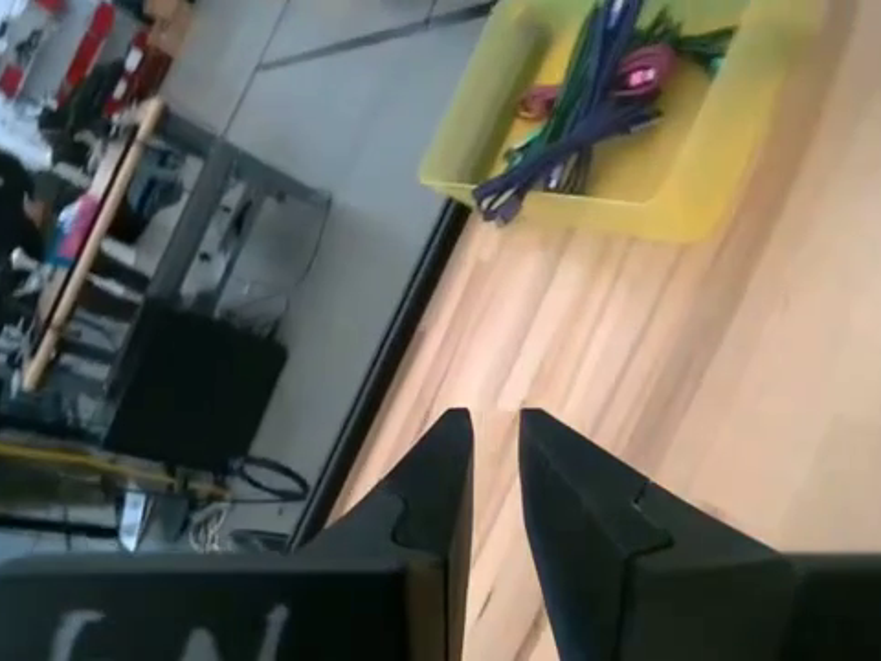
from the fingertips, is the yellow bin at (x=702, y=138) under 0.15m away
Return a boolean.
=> false
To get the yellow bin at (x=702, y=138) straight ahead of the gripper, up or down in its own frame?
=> up
